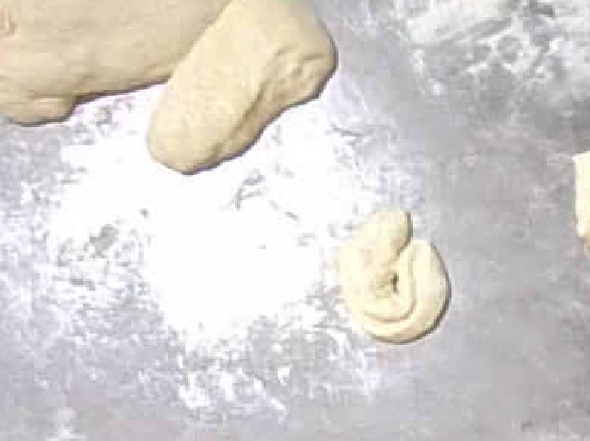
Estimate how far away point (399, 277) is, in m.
0.492
